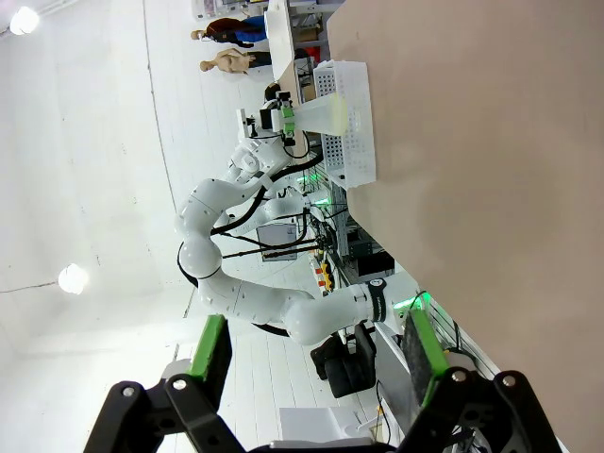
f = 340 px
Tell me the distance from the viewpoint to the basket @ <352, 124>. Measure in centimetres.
Estimated at 70.5 centimetres.
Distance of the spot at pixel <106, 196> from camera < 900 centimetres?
yes
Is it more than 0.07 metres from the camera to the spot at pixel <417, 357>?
yes
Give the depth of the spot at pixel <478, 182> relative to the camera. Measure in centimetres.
Depth: 38.7 centimetres.
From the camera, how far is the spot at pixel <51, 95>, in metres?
3.347 metres from the camera.
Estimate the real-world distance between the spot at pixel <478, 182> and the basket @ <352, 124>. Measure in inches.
Estimated: 14.9 inches.
